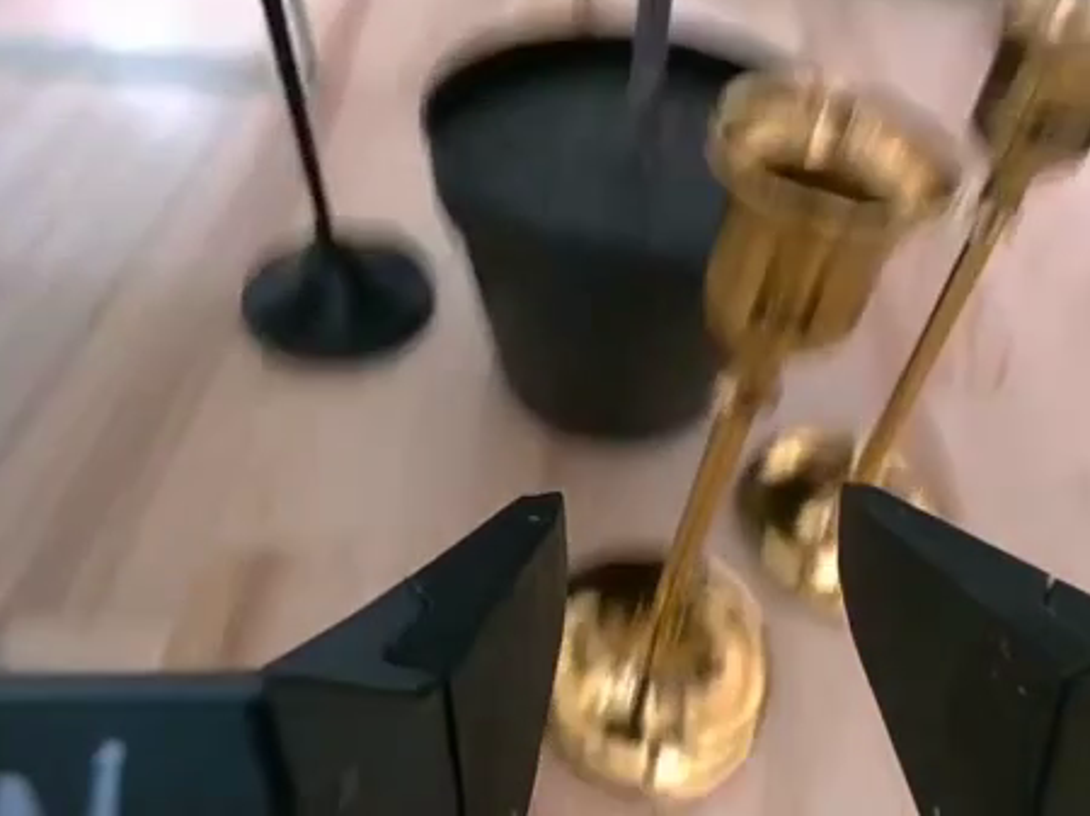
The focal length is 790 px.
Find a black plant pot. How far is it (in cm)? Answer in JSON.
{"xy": [584, 202], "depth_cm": 21.3}
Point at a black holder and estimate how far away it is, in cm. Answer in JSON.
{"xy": [335, 296], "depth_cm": 27.8}
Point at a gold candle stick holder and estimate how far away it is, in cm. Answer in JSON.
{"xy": [836, 177], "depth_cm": 10.5}
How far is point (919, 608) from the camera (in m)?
0.080
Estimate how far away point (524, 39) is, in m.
0.245
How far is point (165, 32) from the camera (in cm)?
41.9
